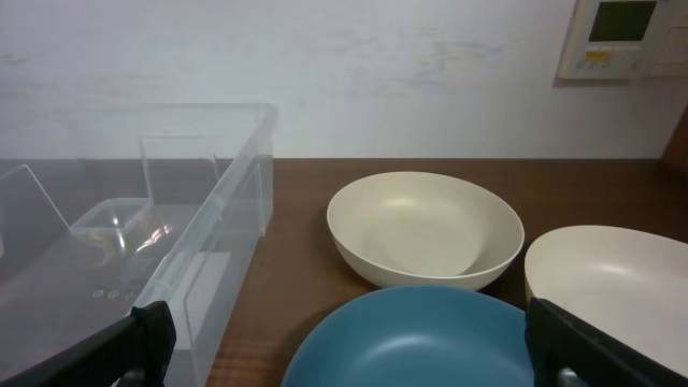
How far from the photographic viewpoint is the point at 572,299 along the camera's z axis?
1.071 feet

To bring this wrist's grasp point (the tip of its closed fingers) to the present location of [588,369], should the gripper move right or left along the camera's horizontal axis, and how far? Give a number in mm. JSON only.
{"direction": "right", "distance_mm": 48}

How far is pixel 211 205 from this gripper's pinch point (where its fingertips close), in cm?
17.0

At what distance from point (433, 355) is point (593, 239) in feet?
0.702

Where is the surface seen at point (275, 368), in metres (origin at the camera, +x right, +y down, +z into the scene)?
(-0.050, 0.137, 0.269)

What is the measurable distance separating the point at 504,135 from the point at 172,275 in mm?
577

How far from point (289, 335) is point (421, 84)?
0.435 meters

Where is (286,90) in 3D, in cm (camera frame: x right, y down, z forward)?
(-9.0, -16.8, 57.7)

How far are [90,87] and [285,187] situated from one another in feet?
1.254

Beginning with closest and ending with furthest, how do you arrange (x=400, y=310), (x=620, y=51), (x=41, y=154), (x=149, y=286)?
(x=149, y=286) → (x=400, y=310) → (x=620, y=51) → (x=41, y=154)

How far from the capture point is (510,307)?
10.10 inches

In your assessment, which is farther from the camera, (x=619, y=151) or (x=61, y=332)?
(x=619, y=151)

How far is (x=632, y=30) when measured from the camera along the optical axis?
1.626 ft

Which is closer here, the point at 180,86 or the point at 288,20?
the point at 288,20

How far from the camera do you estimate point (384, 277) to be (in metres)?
0.304

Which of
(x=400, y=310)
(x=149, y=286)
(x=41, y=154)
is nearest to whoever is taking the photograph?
(x=149, y=286)

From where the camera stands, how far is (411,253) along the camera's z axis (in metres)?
0.389

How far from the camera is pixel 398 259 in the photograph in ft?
1.239

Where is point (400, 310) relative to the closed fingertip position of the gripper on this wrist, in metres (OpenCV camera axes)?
(0.047, 0.059, 0.182)

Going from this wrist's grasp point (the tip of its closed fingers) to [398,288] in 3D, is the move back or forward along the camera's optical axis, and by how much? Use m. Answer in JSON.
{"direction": "forward", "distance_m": 0.181}

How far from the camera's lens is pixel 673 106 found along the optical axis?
1.865 feet

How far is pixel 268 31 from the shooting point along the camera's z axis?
535 mm

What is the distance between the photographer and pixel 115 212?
46.4cm

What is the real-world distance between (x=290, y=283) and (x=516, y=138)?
1.553 feet

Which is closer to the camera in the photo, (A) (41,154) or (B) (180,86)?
(B) (180,86)

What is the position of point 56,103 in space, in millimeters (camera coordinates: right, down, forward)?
(-491, -152, 596)

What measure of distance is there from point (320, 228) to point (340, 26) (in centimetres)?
31.0
